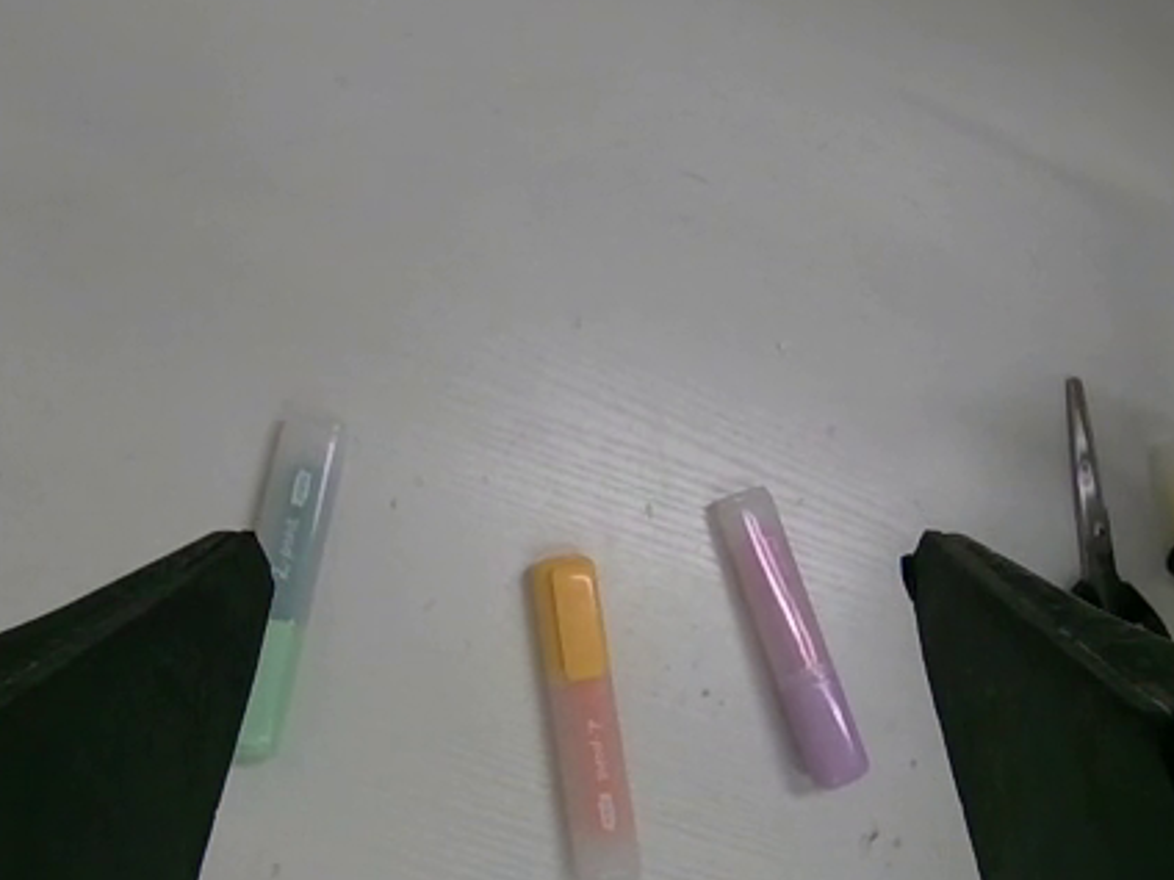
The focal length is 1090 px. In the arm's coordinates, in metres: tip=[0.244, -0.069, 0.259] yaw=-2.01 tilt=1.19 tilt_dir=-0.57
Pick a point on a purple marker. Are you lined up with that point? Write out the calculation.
Purple marker: at (748, 524)
Where the gripper would land, going straight down: (397, 676)
Error right in the picture ~ 0.131 m
Error up in the picture ~ 0.059 m
Picture right, in the arm's axes = (cos(yaw), sin(yaw)) = (cos(-2.01), sin(-2.01)) = (-0.425, -0.905)
Picture up, in the arm's axes = (-sin(yaw), cos(yaw)) = (0.905, -0.425)
Move = error right * picture right + error up * picture up = 0.131 * (-0.425, -0.905) + 0.059 * (0.905, -0.425) = (-0.002, -0.144) m
Goal = tip + move = (0.244, -0.069) + (-0.002, -0.144) = (0.242, -0.213) m
Distance to move = sqrt((-0.002)**2 + (-0.144)**2) = 0.144 m
Lined up (within 0.02 m)? 0.144 >= 0.02, so no
